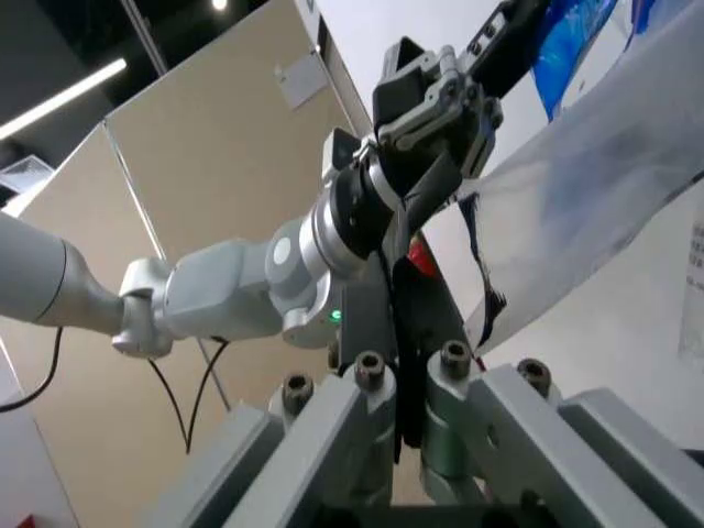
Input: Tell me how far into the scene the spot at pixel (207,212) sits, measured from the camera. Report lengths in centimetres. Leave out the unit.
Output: 212.9
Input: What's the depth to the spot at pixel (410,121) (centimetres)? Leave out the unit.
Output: 22.7
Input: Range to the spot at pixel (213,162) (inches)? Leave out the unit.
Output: 84.1
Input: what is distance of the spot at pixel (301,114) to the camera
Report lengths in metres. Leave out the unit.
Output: 2.172
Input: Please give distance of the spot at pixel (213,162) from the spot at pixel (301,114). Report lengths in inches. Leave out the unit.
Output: 22.4
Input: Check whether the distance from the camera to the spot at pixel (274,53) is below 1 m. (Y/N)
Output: N
